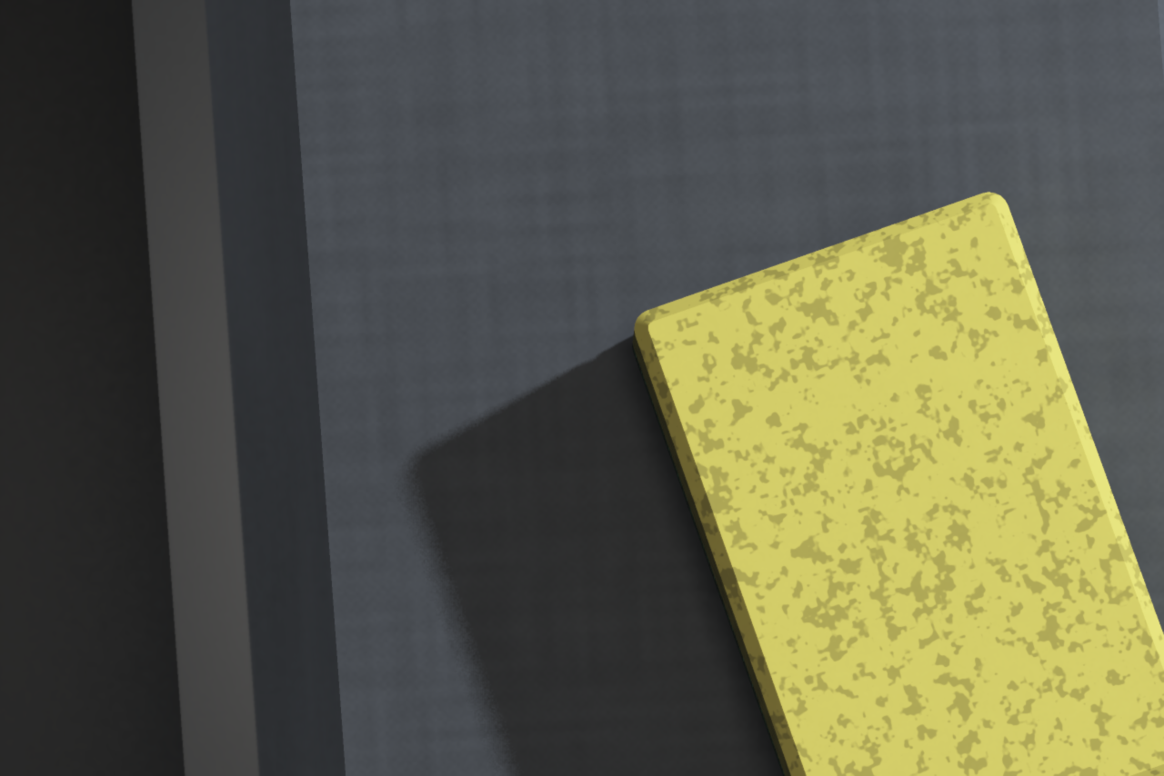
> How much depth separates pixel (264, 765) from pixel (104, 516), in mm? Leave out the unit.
161
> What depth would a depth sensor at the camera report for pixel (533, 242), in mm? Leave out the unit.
645
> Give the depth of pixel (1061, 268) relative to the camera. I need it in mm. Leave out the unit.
645
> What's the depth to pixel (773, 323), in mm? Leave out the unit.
614
